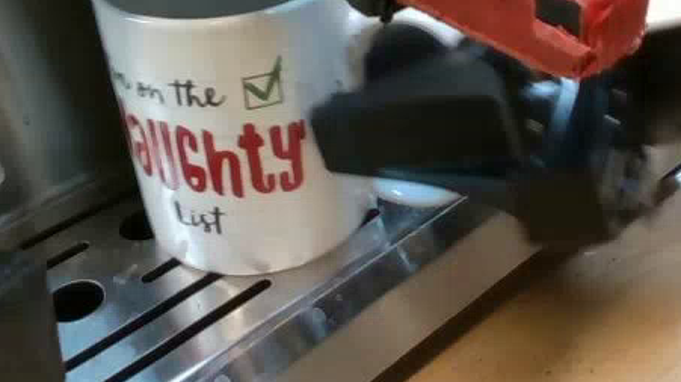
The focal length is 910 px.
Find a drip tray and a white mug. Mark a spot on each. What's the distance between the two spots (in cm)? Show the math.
Drip tray: pixel (180, 354), depth ≈ 27.8 cm
White mug: pixel (227, 41), depth ≈ 26.9 cm
Gap across the image ≈ 9.5 cm
Depth gap = 27.8 - 26.9 = 0.9 cm
Distance = √(gap across the image² + depth gap²) = √(9.5² + 0.9²) = 9.5 cm
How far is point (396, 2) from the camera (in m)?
0.18
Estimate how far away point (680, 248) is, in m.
0.38
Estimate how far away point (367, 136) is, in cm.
26.6
